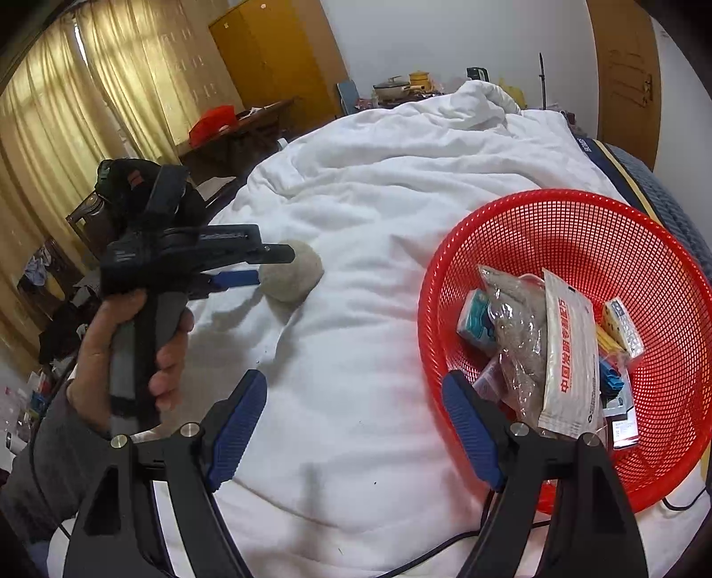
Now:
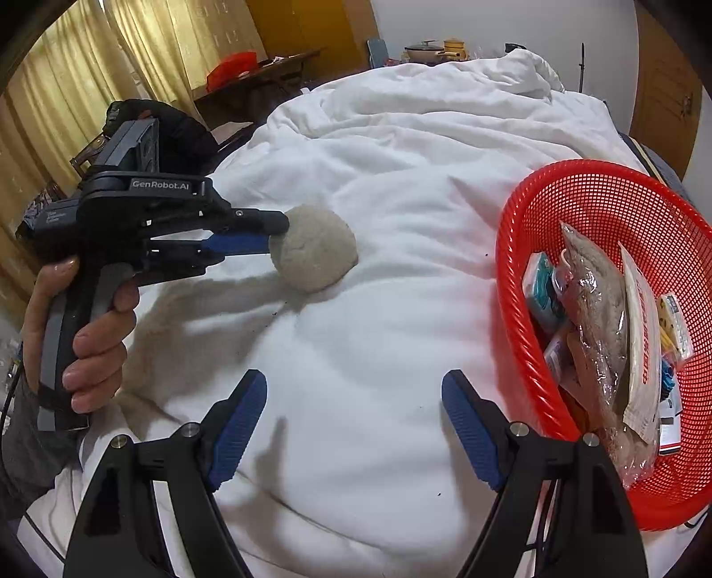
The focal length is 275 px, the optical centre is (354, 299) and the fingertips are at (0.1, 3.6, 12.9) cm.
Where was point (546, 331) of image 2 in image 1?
[488, 355]
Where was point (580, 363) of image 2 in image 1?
[510, 379]
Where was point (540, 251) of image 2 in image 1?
[475, 287]
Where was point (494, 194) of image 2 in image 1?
[429, 244]
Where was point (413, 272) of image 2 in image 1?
[354, 323]
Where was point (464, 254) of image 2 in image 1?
[401, 302]
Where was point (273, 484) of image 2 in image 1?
[259, 483]
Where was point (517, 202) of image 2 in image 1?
[441, 254]
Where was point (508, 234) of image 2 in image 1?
[429, 286]
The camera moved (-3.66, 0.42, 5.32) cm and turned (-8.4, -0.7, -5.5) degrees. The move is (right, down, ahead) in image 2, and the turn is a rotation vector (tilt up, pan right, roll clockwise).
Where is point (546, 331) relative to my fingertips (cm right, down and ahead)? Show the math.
Match in image 1: (488, 355)
Lens distortion: too large to triangulate
Depth by eye ≈ 18.8 cm
Right of the camera ≈ 16.1 cm
Down from the camera ≈ 2.7 cm
From the fingertips = (right, down, depth) − fingertips = (16.1, 2.7, 18.8) − (0.1, 3.6, 12.9) = (16.0, -0.9, 5.9) cm
Between the fingers? no
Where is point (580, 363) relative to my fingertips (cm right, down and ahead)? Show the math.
Match in image 1: (510, 379)
Lens distortion: too large to triangulate
Depth by eye ≈ 13.4 cm
Right of the camera ≈ 15.1 cm
Down from the camera ≈ 4.3 cm
From the fingertips = (right, down, depth) − fingertips = (15.1, 4.3, 13.4) − (0.1, 3.6, 12.9) = (15.0, 0.7, 0.5) cm
Between the fingers? no
